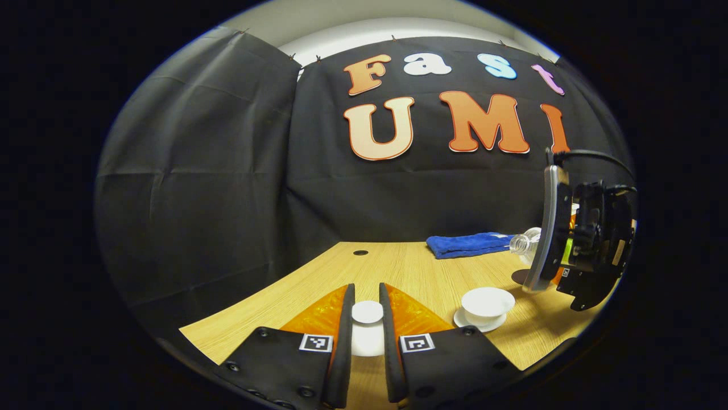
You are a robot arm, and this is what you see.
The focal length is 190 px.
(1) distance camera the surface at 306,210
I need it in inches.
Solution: 33.2 in
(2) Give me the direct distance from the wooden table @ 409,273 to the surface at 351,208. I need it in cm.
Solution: 42.6 cm
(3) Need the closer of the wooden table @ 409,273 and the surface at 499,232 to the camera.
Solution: The wooden table @ 409,273
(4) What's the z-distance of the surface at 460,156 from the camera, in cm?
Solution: 61.0 cm
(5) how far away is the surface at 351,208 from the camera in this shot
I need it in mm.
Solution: 794 mm
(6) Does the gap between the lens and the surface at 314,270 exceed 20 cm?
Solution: Yep
